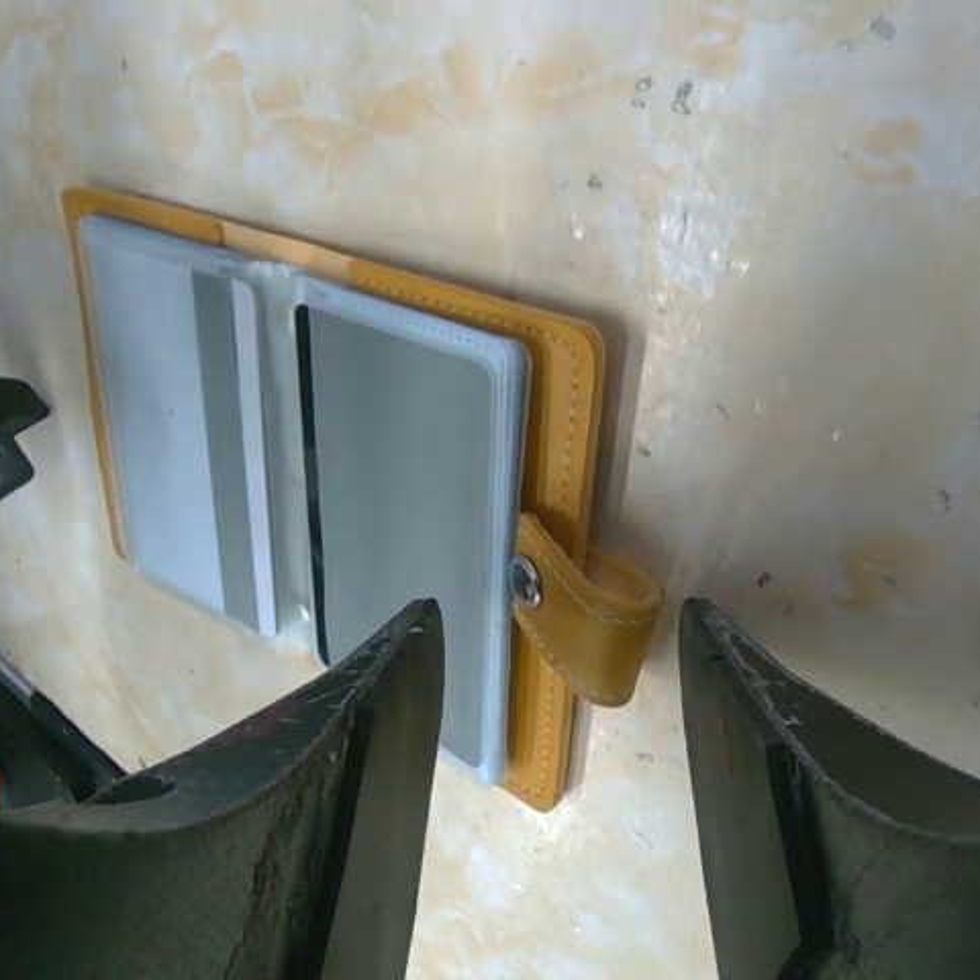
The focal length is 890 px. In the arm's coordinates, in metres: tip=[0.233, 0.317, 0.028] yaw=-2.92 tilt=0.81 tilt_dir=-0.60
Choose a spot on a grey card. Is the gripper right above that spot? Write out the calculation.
Grey card: pixel (407, 468)
Going straight down, the gripper lands at: (562, 617)
Error right in the image ≈ -0.038 m
Error up in the image ≈ 0.019 m
Image right, in the arm's axes = (cos(yaw), sin(yaw)) = (cos(-2.92), sin(-2.92)) = (-0.976, -0.220)
Image up, in the arm's axes = (-sin(yaw), cos(yaw)) = (0.220, -0.976)
Move = error right * image right + error up * image up = -0.038 * (-0.976, -0.220) + 0.019 * (0.220, -0.976) = (0.041, -0.010) m
Target = tip + move = (0.233, 0.317) + (0.041, -0.010) = (0.274, 0.307) m
Length of the move = sqrt(0.041^2 + (-0.010)^2) = 0.042 m
Lined up (within 0.02 m)? 0.042 >= 0.02, so no
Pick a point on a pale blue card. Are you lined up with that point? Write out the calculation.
Pale blue card: pixel (152, 411)
Going straight down, the gripper lands at: (562, 617)
Error right in the image ≈ -0.123 m
Error up in the image ≈ 0.018 m
Image right, in the arm's axes = (cos(yaw), sin(yaw)) = (cos(-2.92), sin(-2.92)) = (-0.976, -0.220)
Image up, in the arm's axes = (-sin(yaw), cos(yaw)) = (0.220, -0.976)
Move = error right * image right + error up * image up = -0.123 * (-0.976, -0.220) + 0.018 * (0.220, -0.976) = (0.124, 0.009) m
Target = tip + move = (0.233, 0.317) + (0.124, 0.009) = (0.357, 0.326) m
Length of the move = sqrt(0.124^2 + 0.009^2) = 0.124 m
Lined up (within 0.02 m)? 0.124 >= 0.02, so no
